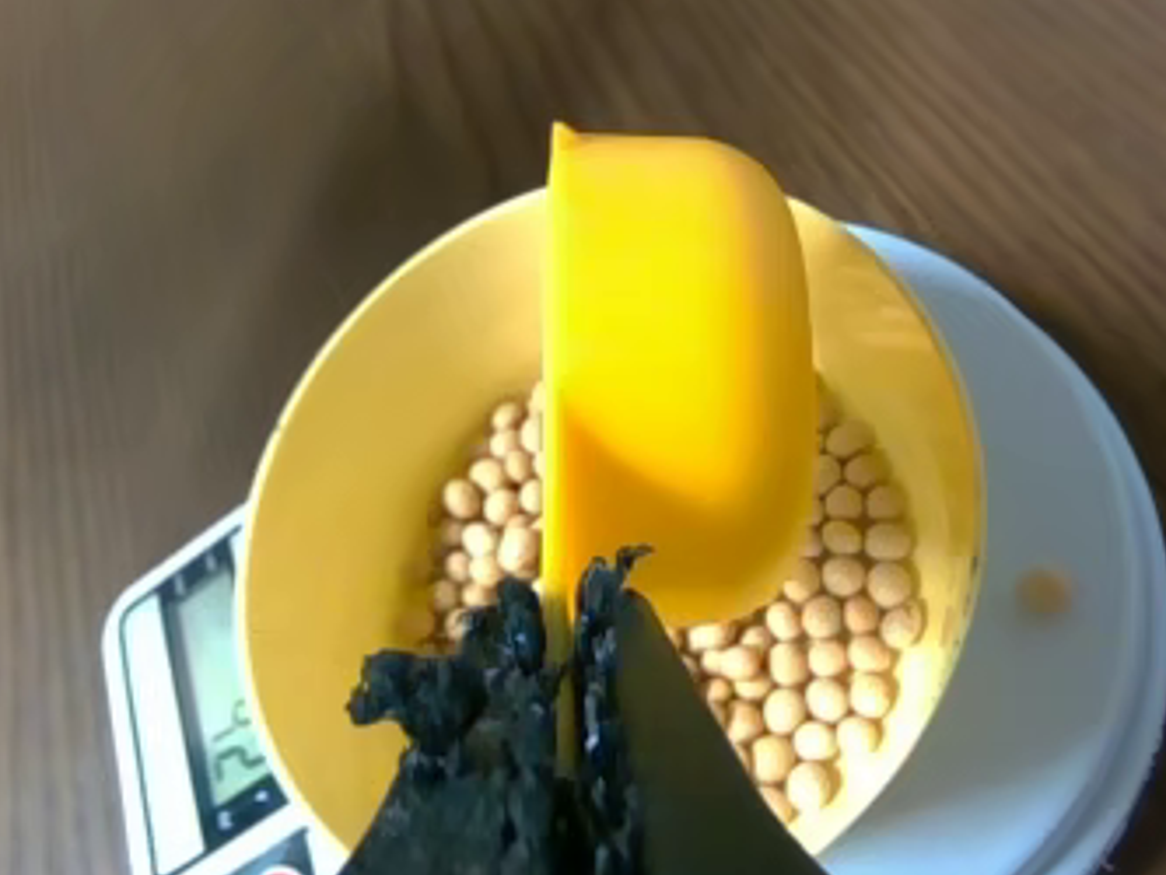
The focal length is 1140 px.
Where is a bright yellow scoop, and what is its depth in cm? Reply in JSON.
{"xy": [684, 397], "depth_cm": 12.7}
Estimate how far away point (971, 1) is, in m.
0.30
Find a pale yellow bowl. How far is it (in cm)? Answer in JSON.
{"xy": [425, 358], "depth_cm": 21.5}
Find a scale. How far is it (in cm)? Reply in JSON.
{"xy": [985, 834], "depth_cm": 16.8}
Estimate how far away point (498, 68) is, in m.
0.36
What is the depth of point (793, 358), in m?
0.13
